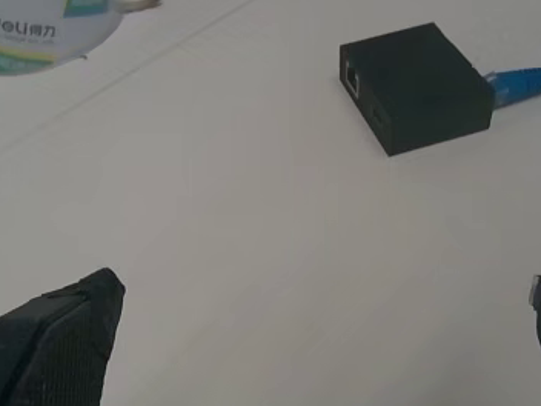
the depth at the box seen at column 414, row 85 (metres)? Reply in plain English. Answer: From where the picture was taken, the box seen at column 414, row 85 is about 0.243m away.
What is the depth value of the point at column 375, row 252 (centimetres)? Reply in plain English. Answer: The point at column 375, row 252 appears at a camera distance of 20.3cm.
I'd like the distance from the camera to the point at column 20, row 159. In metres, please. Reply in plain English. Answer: The range from the camera to the point at column 20, row 159 is 0.253m.
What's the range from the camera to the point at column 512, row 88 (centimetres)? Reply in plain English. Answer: The point at column 512, row 88 appears at a camera distance of 24.8cm.
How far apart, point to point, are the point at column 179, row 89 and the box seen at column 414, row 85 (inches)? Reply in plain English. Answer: The vector from the point at column 179, row 89 to the box seen at column 414, row 85 has a length of 4.1in.
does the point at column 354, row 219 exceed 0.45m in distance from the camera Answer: no
